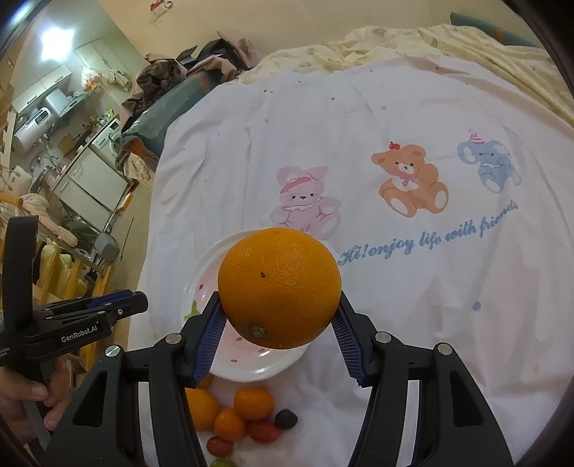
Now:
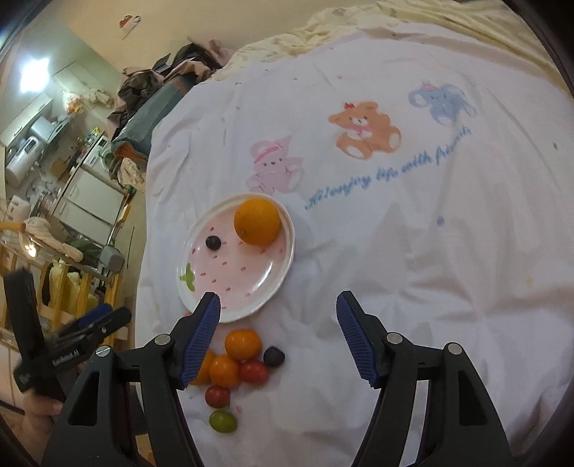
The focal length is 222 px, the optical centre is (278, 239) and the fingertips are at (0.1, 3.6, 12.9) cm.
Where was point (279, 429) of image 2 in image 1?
out of view
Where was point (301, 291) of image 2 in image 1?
[323, 358]
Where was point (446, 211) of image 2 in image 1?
[482, 294]
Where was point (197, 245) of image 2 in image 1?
[206, 280]
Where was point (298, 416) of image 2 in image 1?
out of view
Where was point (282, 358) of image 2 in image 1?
[295, 420]
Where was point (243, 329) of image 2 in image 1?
[255, 389]
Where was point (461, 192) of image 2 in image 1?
[499, 274]
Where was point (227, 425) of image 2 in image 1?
out of view
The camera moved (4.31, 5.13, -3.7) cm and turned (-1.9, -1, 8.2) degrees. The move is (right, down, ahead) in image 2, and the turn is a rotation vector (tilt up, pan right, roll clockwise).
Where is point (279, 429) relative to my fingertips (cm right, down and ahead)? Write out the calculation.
In image 1: out of view, so can't triangulate
Depth ~ 16.1 cm
Right of the camera ~ 0.1 cm
Down from the camera ~ 19.1 cm
Offset = (right, down, depth) - fingertips = (0.1, 19.1, 16.1) - (0.1, 3.6, 12.9) = (0.0, 15.5, 3.2) cm
If I closed now, would that point be between the fingertips? no
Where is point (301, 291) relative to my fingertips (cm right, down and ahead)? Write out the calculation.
In image 1: (323, 358)
Lens distortion: too large to triangulate
Depth ~ 24.6 cm
Right of the camera = (x - centre x) * depth / focal length = (301 - 278) * 24.6 / 222 = 2.5 cm
Down from the camera = (y - centre y) * depth / focal length = (291 - 239) * 24.6 / 222 = 5.8 cm
Offset = (right, down, depth) - fingertips = (2.5, 5.8, 24.6) - (0.1, 3.6, 12.9) = (2.4, 2.2, 11.7) cm
If I closed now, would that point be between the fingertips? no
